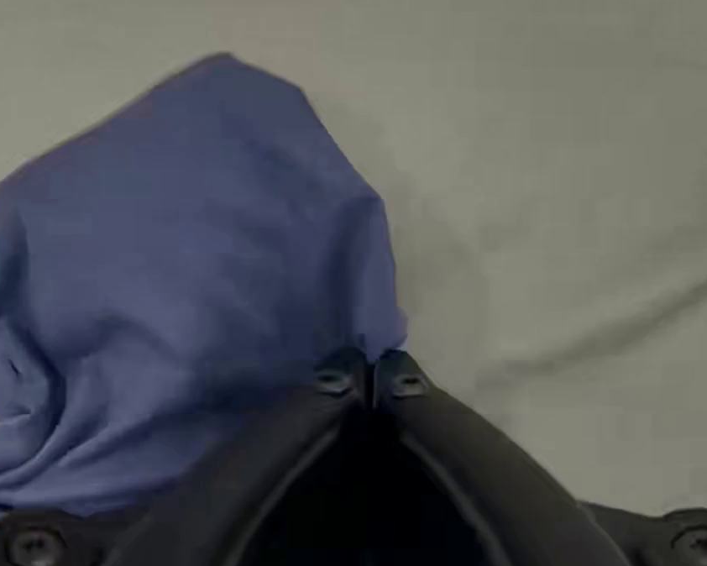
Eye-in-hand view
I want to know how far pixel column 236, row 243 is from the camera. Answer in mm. 121 mm
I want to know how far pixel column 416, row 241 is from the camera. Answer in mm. 131 mm
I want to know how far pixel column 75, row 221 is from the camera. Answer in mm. 123 mm
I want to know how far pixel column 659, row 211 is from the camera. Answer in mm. 123 mm
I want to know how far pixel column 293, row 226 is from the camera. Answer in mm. 121 mm
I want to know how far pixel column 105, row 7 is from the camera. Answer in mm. 158 mm
